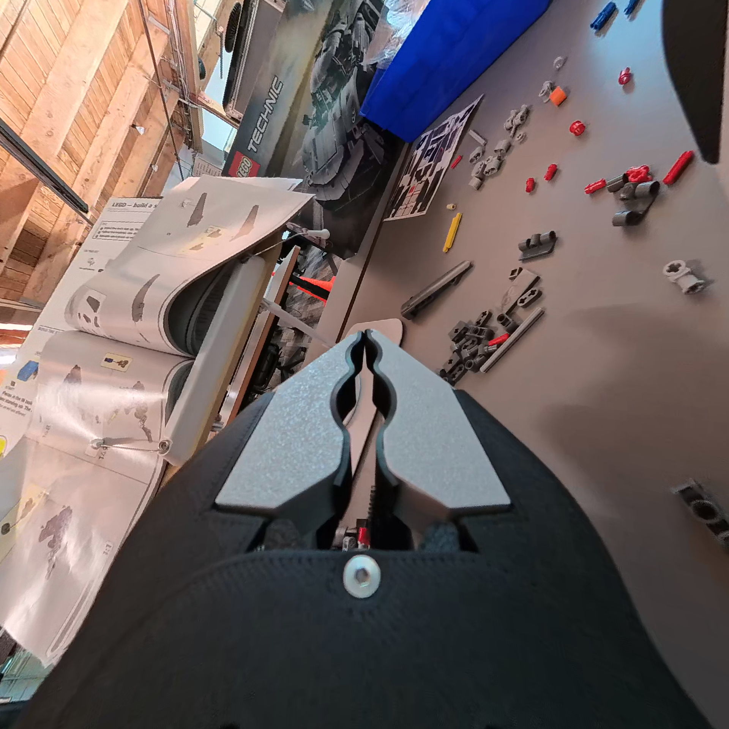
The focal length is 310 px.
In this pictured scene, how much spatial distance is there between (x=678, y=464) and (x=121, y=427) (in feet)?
1.275

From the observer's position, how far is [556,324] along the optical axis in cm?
18.6

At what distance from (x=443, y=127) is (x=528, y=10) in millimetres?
141

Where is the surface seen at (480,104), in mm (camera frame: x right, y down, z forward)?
(141, -316, 372)

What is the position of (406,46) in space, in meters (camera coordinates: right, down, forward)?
(0.053, -0.403, 0.387)

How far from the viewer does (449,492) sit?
0.066 metres

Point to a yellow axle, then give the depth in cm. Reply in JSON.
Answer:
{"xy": [452, 232], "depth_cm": 31.7}

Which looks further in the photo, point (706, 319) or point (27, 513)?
point (27, 513)

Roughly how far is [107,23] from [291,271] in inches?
174.08

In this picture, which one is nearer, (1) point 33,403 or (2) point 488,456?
(2) point 488,456

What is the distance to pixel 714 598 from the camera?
0.336ft

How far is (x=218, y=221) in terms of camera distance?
35.2 centimetres

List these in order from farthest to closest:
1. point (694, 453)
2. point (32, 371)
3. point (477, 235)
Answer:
point (32, 371), point (477, 235), point (694, 453)

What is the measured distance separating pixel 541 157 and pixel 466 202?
83 millimetres

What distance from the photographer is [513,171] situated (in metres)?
0.274

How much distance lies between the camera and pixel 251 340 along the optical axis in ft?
6.615

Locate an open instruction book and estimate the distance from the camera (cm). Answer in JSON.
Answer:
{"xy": [118, 355], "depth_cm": 29.7}

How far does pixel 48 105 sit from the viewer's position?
3311mm

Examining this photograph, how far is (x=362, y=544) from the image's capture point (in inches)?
7.45

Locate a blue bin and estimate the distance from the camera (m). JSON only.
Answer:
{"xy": [445, 59], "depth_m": 0.391}
